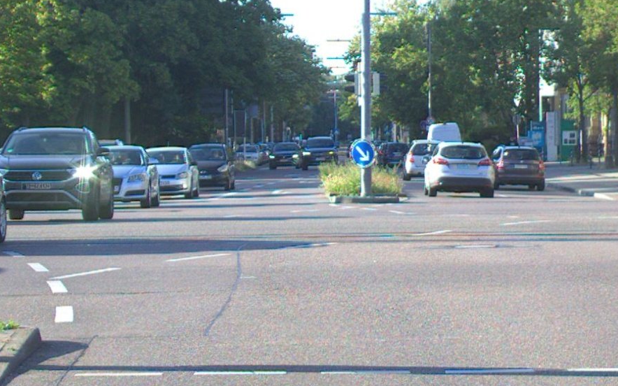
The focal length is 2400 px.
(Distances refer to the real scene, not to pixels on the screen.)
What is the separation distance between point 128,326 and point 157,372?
122 inches

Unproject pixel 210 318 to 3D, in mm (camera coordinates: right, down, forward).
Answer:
(-723, 907, 17542)

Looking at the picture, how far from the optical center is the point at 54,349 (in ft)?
49.5

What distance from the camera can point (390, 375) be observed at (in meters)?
13.6

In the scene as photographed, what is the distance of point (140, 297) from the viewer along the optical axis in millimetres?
19780

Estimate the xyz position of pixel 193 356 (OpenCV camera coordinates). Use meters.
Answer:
(-0.71, 1.00, 14.79)

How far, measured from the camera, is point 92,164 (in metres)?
38.5

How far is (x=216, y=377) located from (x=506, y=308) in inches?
182

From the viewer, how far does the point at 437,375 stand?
13570 mm

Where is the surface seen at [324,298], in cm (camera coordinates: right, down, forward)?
(13, 83, 1910)

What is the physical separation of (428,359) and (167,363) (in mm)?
1572

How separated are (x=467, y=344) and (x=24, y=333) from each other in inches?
112

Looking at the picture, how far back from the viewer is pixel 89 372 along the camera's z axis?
14029 millimetres

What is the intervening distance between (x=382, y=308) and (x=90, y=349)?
3.16 m

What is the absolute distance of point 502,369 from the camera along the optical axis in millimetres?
13898

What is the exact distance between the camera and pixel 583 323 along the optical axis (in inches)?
650

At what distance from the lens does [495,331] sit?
16113mm
